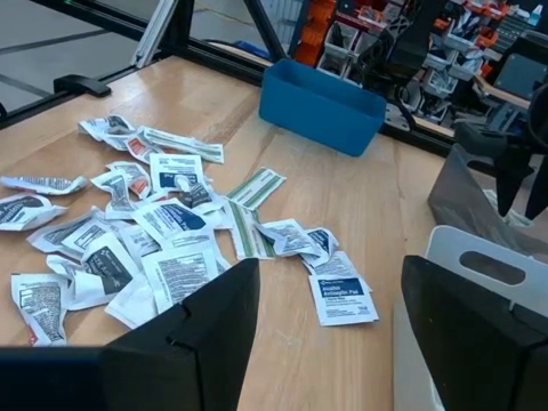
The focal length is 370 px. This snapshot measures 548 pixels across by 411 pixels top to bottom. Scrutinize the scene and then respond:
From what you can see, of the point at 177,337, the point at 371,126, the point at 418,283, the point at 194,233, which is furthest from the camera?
the point at 371,126

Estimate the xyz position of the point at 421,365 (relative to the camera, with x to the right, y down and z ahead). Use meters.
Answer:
(0.091, 0.099, 0.221)

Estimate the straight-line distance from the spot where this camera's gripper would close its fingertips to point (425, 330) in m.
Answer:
0.031

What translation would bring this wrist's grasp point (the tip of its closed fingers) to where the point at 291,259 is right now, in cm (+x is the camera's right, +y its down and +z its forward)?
(0.0, 3.1, 22.9)

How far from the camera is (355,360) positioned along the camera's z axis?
27.1 cm

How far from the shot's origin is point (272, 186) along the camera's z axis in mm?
422

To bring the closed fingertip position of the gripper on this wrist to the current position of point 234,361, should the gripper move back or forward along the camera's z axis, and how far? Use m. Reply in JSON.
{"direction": "back", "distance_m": 0.029}

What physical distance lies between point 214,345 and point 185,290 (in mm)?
214

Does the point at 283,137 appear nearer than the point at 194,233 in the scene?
No

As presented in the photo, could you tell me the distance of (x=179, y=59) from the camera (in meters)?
0.660

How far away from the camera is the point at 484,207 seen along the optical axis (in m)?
0.366

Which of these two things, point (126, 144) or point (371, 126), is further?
point (371, 126)

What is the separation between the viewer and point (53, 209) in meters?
0.296

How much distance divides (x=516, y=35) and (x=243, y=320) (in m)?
2.360

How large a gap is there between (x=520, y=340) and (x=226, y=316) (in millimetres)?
51

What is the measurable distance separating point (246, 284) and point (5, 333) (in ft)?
0.687

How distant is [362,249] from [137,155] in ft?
0.826

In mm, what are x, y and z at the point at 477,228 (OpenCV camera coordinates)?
(214, 25, 374)

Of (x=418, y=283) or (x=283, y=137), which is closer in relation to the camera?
(x=418, y=283)

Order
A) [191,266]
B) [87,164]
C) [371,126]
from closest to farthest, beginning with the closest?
[191,266] → [87,164] → [371,126]

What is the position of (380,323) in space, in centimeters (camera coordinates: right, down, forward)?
(9.0, 10.0, 30.6)

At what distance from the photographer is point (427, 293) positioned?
0.086 m

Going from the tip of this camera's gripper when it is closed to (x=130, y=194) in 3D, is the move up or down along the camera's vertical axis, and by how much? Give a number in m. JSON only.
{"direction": "up", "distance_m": 0.029}

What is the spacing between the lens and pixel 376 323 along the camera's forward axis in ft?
0.999

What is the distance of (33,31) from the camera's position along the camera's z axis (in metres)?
2.637

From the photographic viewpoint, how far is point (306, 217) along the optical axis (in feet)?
1.296

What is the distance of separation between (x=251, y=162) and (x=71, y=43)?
2827 mm
